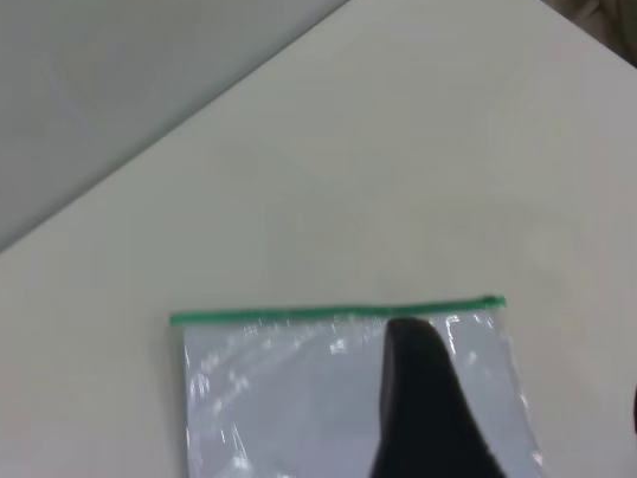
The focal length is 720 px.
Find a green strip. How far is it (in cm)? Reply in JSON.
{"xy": [243, 315], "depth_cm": 66.4}
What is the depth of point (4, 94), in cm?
51.9
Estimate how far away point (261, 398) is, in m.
0.629
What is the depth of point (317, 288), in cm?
69.0
